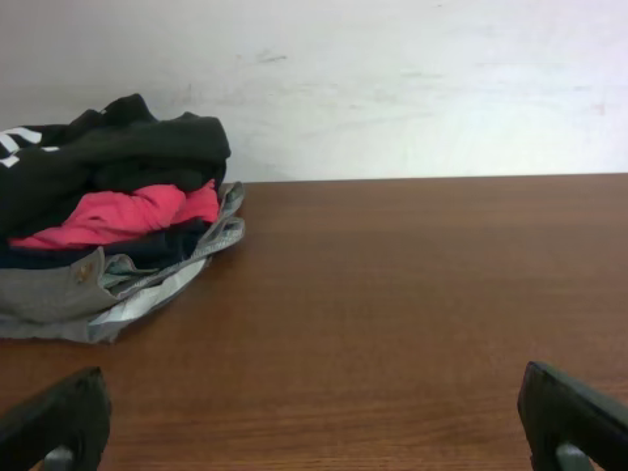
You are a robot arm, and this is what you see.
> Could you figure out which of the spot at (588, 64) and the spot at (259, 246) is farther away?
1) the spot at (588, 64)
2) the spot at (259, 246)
1
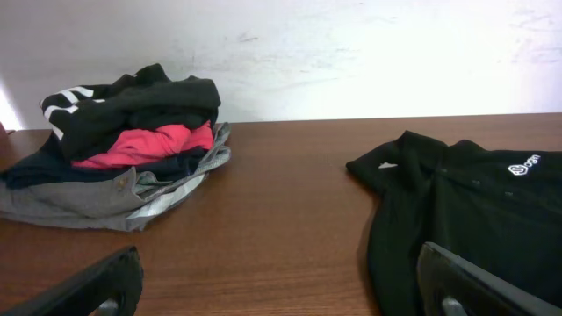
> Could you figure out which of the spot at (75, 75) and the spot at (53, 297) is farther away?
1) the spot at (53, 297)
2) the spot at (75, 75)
2
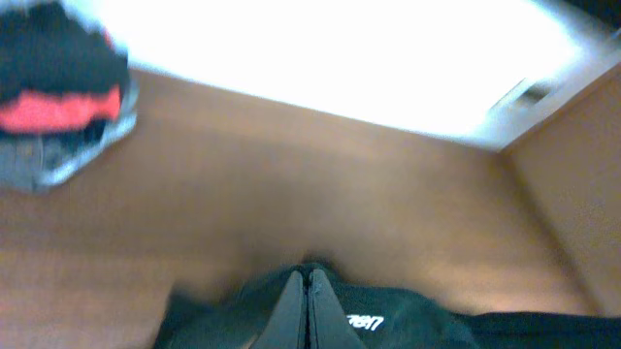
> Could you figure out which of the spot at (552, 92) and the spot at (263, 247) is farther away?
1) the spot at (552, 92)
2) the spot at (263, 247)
1
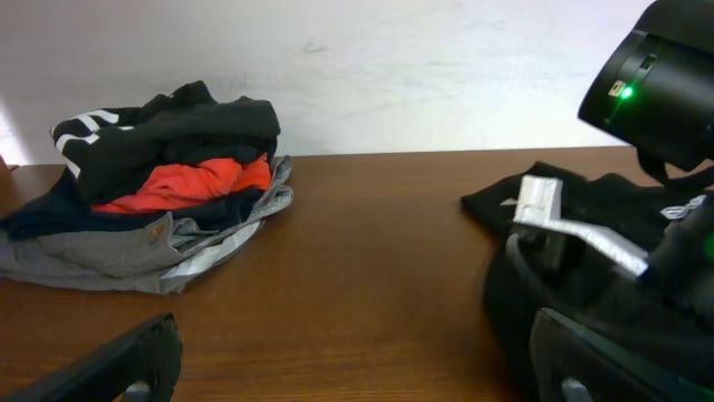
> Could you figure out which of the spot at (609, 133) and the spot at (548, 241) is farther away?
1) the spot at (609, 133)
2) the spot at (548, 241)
2
